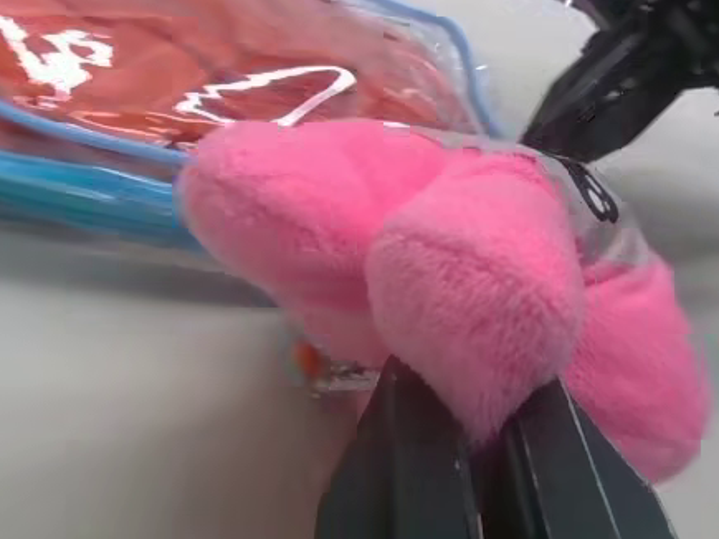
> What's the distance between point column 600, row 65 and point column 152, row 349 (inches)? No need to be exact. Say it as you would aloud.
Seven inches.
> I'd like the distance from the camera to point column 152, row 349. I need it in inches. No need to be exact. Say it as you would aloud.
Six inches.
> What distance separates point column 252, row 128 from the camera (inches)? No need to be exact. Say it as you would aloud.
Four inches.
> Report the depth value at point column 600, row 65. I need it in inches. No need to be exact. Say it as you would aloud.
Nine inches.
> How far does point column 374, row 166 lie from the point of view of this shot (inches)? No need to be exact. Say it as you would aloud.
Four inches.
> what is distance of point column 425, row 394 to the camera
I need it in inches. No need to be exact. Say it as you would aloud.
Three inches.
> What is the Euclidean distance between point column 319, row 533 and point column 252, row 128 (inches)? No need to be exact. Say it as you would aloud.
Two inches.
